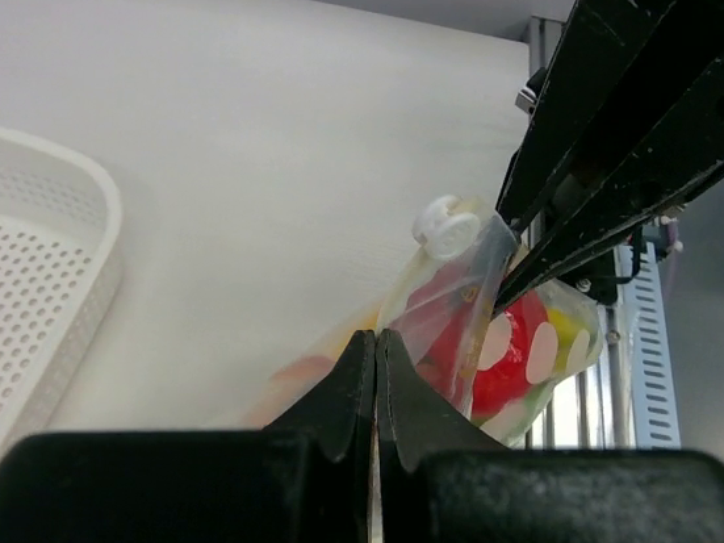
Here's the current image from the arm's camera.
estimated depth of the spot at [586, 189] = 16.2 centimeters.
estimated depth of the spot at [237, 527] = 3.1 centimeters.
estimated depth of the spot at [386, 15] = 64.7 centimeters.
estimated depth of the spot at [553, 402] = 43.1 centimeters.
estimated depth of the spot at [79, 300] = 34.3 centimeters.
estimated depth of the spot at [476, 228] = 14.7 centimeters.
